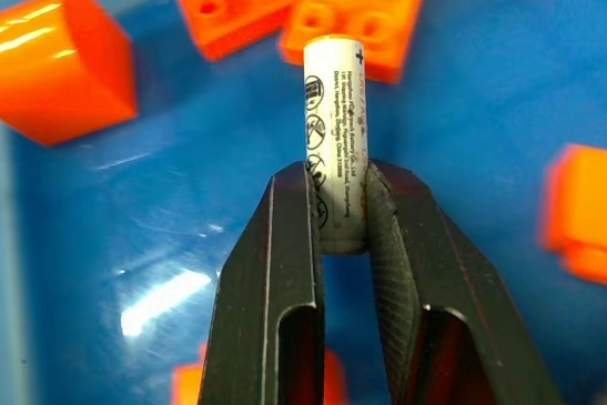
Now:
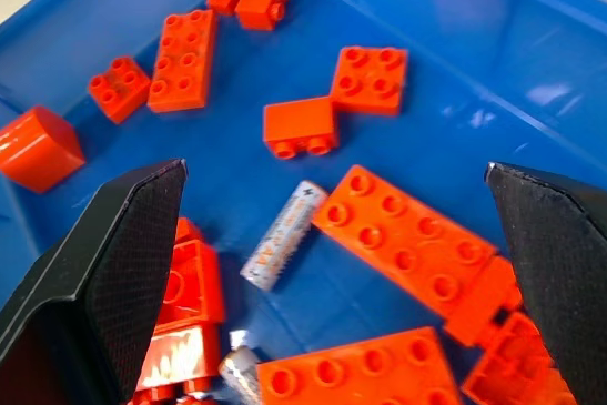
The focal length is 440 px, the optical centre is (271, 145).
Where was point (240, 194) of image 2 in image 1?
hidden
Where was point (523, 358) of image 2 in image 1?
out of view
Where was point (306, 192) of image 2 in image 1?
out of view
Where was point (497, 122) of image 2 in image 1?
out of view
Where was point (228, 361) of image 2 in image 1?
out of view
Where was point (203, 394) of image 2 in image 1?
out of view
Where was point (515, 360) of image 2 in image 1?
out of view
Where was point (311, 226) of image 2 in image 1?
out of view
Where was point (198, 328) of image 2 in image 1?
out of view
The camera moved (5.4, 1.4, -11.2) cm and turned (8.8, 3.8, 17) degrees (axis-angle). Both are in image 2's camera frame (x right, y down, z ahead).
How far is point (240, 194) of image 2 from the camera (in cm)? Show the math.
Same point in image 1: hidden, so can't triangulate
Estimated depth ~ 19.5 cm
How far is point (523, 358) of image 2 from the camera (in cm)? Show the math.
Same point in image 1: out of view, so can't triangulate
Estimated depth ~ 12.9 cm
